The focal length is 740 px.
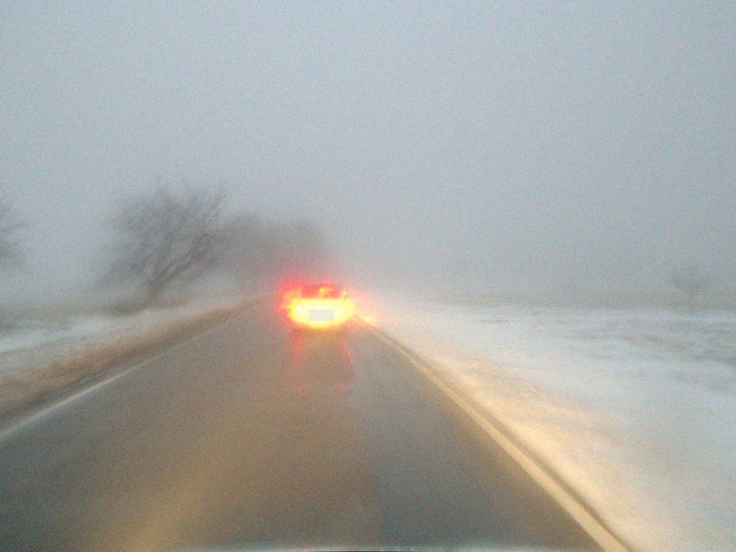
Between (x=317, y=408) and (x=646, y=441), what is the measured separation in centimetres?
355

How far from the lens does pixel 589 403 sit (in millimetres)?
9581

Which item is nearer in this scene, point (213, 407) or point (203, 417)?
point (203, 417)

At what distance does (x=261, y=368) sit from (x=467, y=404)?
476cm

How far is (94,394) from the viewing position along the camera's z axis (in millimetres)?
9845

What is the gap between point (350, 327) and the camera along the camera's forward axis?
2091cm

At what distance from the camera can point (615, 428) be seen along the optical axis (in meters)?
8.01

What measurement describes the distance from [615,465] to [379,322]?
19.7 metres

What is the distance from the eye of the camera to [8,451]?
658 centimetres

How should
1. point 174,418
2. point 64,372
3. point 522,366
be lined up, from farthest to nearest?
point 522,366 > point 64,372 > point 174,418

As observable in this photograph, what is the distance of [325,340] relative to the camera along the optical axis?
68.3 ft

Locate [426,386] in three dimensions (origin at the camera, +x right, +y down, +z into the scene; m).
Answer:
(0.83, 1.49, 10.52)

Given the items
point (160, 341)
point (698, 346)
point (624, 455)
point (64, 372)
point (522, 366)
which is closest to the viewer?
point (624, 455)

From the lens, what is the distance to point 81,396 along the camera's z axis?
32.0 feet

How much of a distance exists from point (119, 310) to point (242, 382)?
21457 mm

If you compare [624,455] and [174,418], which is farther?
[174,418]

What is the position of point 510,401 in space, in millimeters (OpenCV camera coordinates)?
(1729, 1453, 9028)

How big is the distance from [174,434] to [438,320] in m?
24.1

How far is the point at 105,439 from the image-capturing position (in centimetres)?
706

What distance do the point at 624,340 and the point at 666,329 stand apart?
5.36m

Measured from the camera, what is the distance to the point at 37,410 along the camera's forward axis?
28.7 ft

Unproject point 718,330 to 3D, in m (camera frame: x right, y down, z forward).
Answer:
(12.11, 1.81, 25.81)
